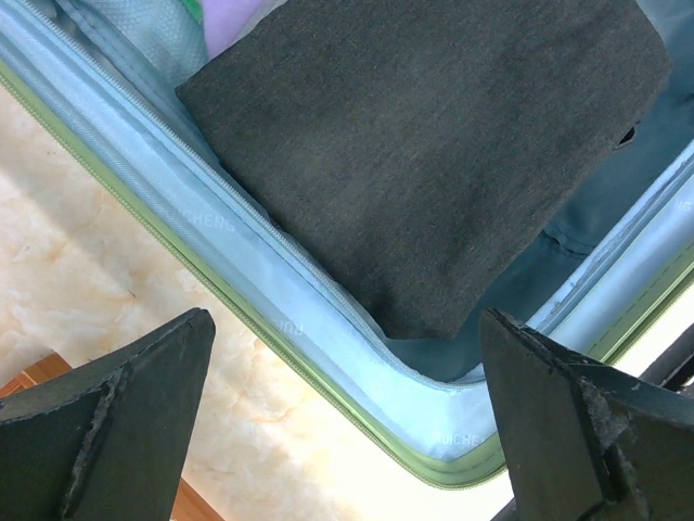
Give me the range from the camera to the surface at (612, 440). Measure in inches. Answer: Roughly 3.0 inches.
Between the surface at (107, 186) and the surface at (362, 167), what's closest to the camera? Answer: The surface at (107, 186).
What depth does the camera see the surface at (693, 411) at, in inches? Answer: Roughly 2.8 inches.
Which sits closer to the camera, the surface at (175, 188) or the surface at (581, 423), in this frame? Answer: The surface at (581, 423).
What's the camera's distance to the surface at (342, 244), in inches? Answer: Roughly 11.0 inches.
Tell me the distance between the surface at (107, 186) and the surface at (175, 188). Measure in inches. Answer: Roughly 1.3 inches.
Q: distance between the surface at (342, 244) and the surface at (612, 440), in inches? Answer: Roughly 8.3 inches.
